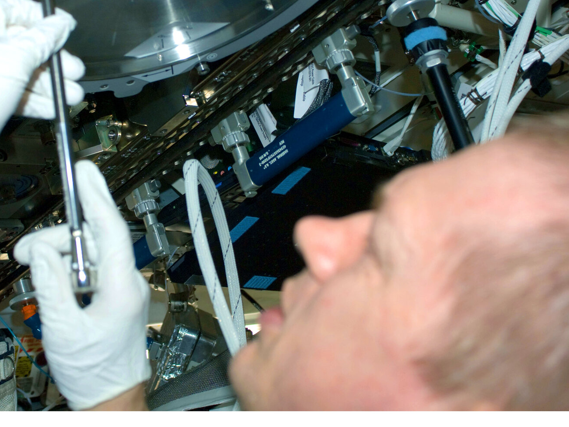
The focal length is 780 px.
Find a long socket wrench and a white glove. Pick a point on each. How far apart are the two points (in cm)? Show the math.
Long socket wrench: pixel (65, 152), depth ≈ 65.2 cm
White glove: pixel (111, 313), depth ≈ 71.6 cm
Difference in the image plane ≈ 15.3 cm
Depth difference = 71.6 - 65.2 = 6.4 cm
Distance = sqrt(difference in the image plane^2 + depth difference^2) = sqrt(15.3^2 + 6.4^2) = 16.6 cm
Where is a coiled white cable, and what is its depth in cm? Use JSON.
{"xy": [205, 260], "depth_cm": 86.5}
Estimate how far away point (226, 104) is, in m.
0.971
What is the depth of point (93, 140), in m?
1.056
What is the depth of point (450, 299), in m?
0.552
